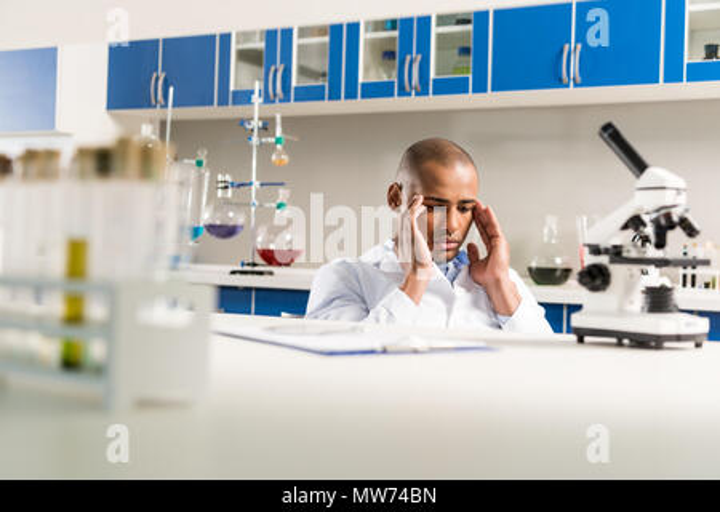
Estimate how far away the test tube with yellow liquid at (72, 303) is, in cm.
56.9
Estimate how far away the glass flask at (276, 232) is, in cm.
379.5
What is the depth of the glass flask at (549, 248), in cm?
328.5
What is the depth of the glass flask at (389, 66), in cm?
371.5
